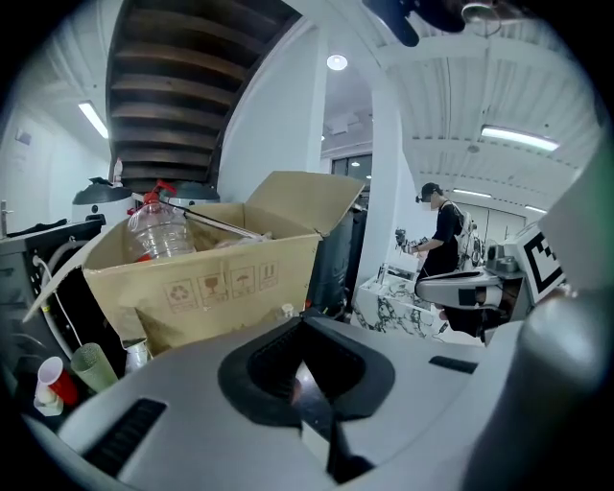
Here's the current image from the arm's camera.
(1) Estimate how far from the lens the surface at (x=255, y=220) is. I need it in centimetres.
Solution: Close to 68.6 centimetres.
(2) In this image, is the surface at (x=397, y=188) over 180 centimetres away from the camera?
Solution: no
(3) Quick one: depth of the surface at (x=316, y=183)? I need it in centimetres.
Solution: Estimated at 55.8 centimetres.
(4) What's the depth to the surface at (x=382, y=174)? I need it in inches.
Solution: Roughly 45.4 inches from the viewpoint.
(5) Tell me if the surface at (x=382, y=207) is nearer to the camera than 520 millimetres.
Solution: no
